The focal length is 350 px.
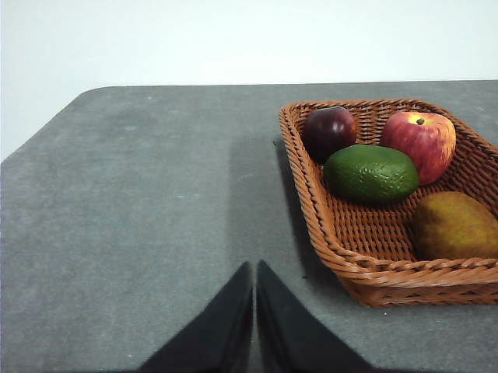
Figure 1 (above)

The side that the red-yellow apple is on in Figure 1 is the right.
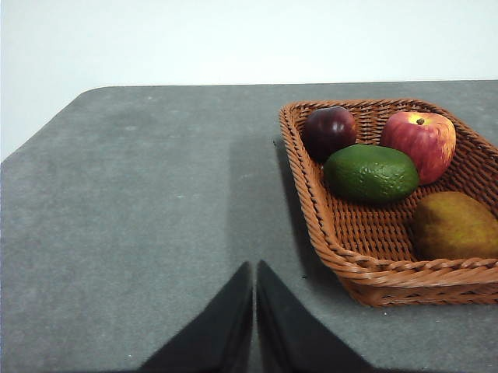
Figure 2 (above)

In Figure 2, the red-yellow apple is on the right.
